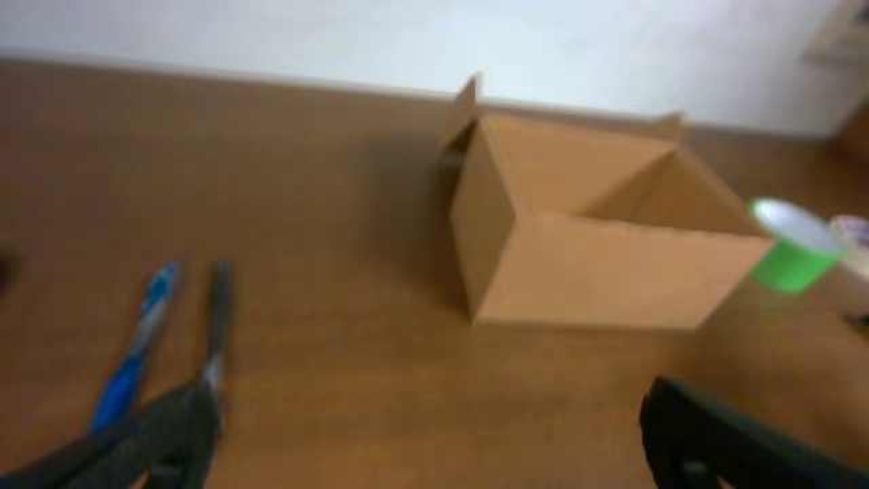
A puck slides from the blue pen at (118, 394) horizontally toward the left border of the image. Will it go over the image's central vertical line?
no
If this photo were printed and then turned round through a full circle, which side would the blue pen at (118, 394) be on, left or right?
left
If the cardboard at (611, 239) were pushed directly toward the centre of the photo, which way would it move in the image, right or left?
left
